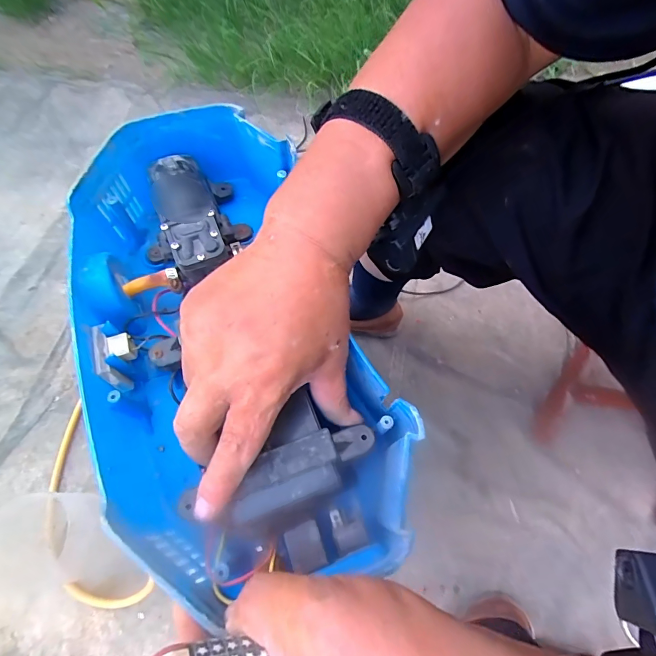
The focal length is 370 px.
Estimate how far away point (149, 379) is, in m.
0.238
